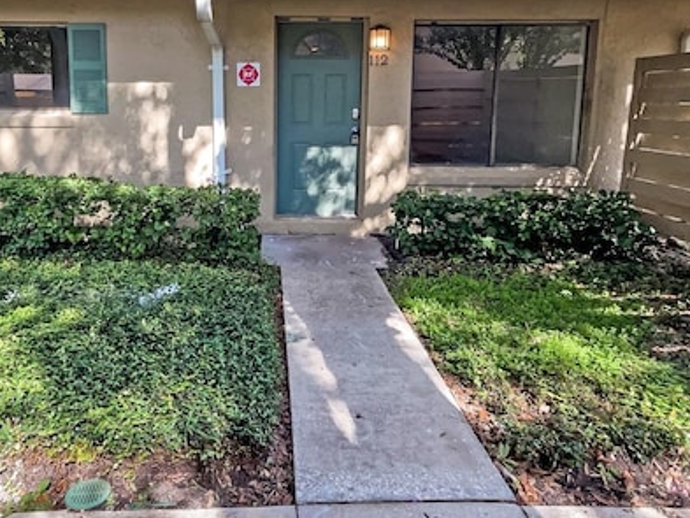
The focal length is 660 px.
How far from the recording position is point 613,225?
6.25 m

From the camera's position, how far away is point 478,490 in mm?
2643

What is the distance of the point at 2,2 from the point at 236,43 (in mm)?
2395

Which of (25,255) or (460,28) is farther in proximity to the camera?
(460,28)

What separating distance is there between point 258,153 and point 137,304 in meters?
3.07

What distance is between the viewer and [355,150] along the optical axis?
722 cm

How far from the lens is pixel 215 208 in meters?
5.45

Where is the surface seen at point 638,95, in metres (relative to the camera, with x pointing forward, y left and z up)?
(6.51, -2.68, 1.51)

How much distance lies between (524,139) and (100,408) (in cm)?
572

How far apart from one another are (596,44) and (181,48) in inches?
167

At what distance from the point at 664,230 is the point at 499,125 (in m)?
2.03

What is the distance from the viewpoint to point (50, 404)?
2.96 metres

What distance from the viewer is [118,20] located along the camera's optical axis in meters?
6.54

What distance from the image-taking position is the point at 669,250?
6.69 metres

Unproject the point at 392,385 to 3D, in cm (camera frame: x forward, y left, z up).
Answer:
(355, -24, -66)

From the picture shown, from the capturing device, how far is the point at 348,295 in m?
5.06

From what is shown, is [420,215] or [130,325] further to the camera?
[420,215]

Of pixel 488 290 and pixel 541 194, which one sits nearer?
pixel 488 290

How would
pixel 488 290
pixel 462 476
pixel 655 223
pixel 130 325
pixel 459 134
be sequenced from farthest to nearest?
1. pixel 459 134
2. pixel 655 223
3. pixel 488 290
4. pixel 130 325
5. pixel 462 476

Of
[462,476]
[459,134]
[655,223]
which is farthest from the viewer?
[459,134]

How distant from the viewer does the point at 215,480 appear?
2618mm

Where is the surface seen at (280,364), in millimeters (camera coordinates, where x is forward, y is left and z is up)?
(3700, 369, -589)

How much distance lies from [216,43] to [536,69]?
133 inches
